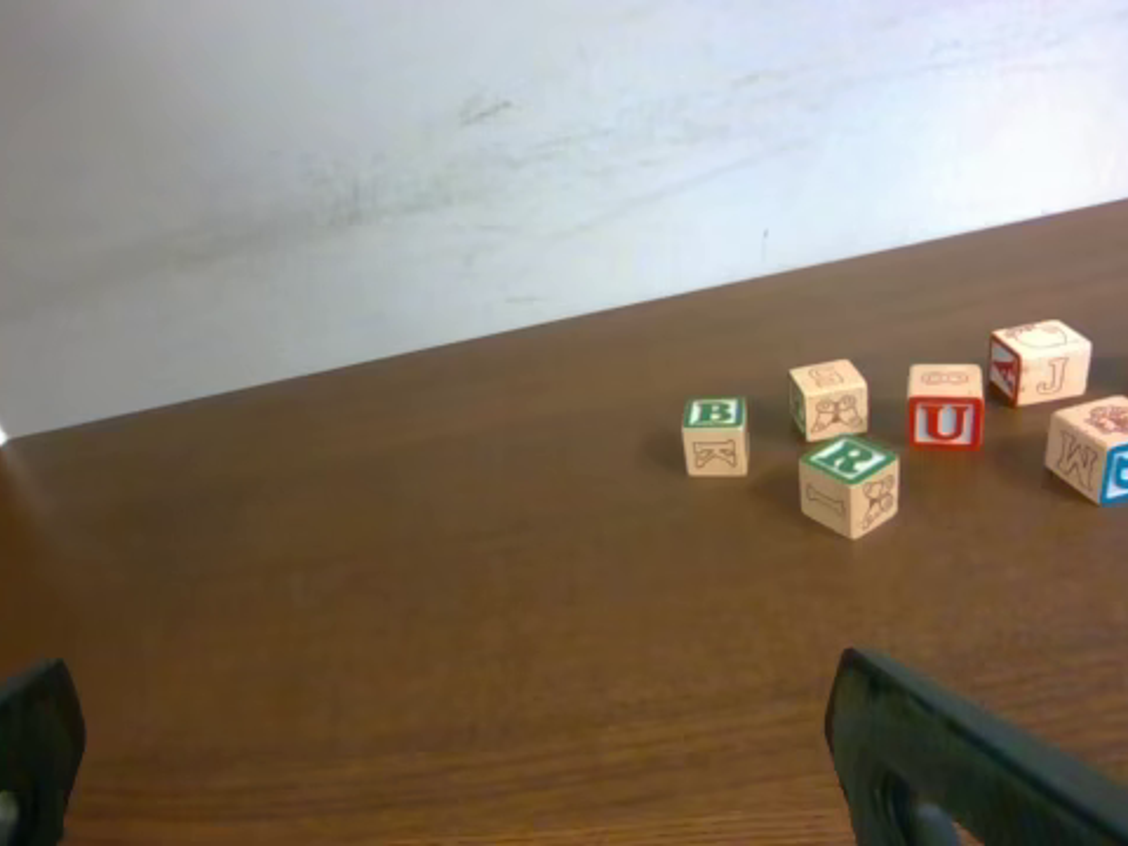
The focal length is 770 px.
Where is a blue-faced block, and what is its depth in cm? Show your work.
Location: (1115, 450)
Edge pixels: (1115, 395), (1115, 501)
Size in the image = 501 - 395 = 106 px
Actual size ≈ 4.5 cm
Depth = focal length * actual size / size in the image = 770 * 4.5 / 106 = 32.7 cm
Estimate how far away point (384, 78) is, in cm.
54.1
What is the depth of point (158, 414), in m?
0.678
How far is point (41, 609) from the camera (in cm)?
45.6
